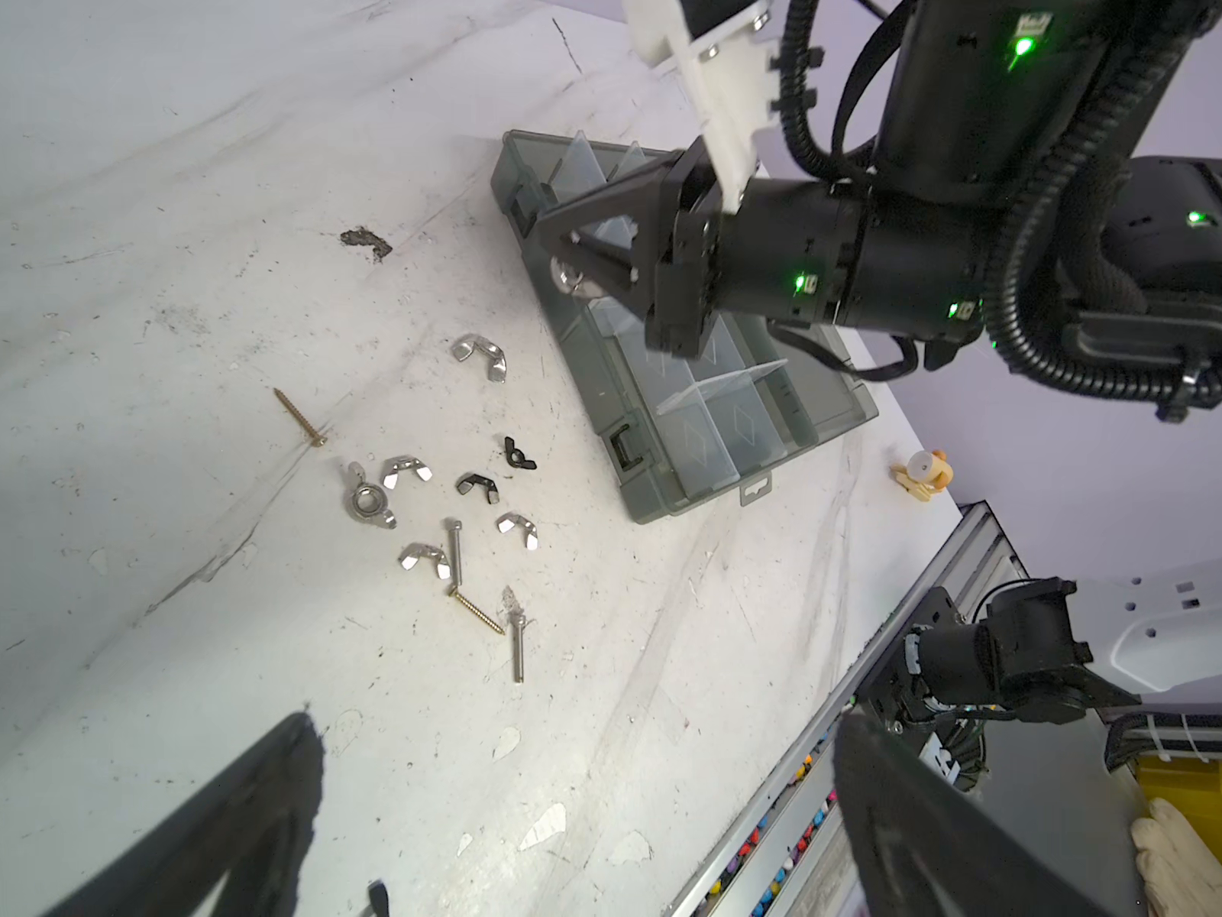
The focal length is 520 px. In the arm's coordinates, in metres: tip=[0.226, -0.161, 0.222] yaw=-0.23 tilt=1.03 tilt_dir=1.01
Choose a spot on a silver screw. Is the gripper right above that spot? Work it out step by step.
Silver screw: pixel (455, 547)
Where the gripper would land: (378, 743)
Offset right in the picture: about 0.026 m
Offset up in the picture: about 0.096 m
Picture right, in the arm's axes = (cos(yaw), sin(yaw)) = (cos(-0.23), sin(-0.23)) = (0.974, -0.228)
Picture up, in the arm's axes = (-sin(yaw), cos(yaw)) = (0.228, 0.974)
Move = offset right * picture right + offset up * picture up = 0.026 * (0.974, -0.228) + 0.096 * (0.228, 0.974) = (0.047, 0.088) m
Goal = tip + move = (0.226, -0.161) + (0.047, 0.088) = (0.273, -0.073) m
Distance to move = sqrt(0.047^2 + 0.088^2) = 0.100 m
Lined up (within 0.02 m)? 0.100 >= 0.02, so no
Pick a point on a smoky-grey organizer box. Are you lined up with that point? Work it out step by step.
Smoky-grey organizer box: pixel (649, 491)
Where the gripper would land: (378, 743)
Offset right in the picture: about 0.147 m
Offset up in the picture: about 0.142 m
Picture right, in the arm's axes = (cos(yaw), sin(yaw)) = (cos(-0.23), sin(-0.23)) = (0.974, -0.228)
Picture up, in the arm's axes = (-sin(yaw), cos(yaw)) = (0.228, 0.974)
Move = offset right * picture right + offset up * picture up = 0.147 * (0.974, -0.228) + 0.142 * (0.228, 0.974) = (0.176, 0.105) m
Goal = tip + move = (0.226, -0.161) + (0.176, 0.105) = (0.402, -0.056) m
Distance to move = sqrt(0.176^2 + 0.105^2) = 0.205 m
Lined up (within 0.02 m)? 0.205 >= 0.02, so no
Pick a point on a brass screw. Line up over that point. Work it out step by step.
Brass screw: pixel (300, 417)
Where the gripper would land: (378, 743)
Offset right in the picture: about -0.069 m
Offset up in the picture: about 0.151 m
Picture right, in the arm's axes = (cos(yaw), sin(yaw)) = (cos(-0.23), sin(-0.23)) = (0.974, -0.228)
Picture up, in the arm's axes = (-sin(yaw), cos(yaw)) = (0.228, 0.974)
Move = offset right * picture right + offset up * picture up = -0.069 * (0.974, -0.228) + 0.151 * (0.228, 0.974) = (-0.033, 0.163) m
Goal = tip + move = (0.226, -0.161) + (-0.033, 0.163) = (0.193, 0.002) m
Distance to move = sqrt((-0.033)^2 + 0.163^2) = 0.166 m
Lined up before moving (within 0.02 m)? 0.166 >= 0.02, so no
